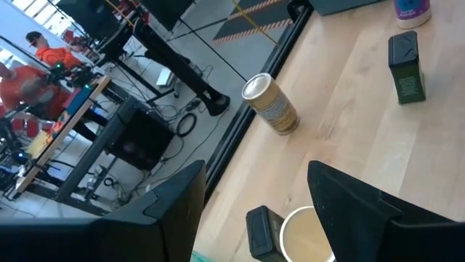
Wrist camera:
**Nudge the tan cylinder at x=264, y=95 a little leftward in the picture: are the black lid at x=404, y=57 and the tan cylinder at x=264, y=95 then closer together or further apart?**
Further apart.

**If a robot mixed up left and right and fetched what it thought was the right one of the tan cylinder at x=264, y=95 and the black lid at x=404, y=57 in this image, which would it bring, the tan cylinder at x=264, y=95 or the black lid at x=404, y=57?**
The tan cylinder.

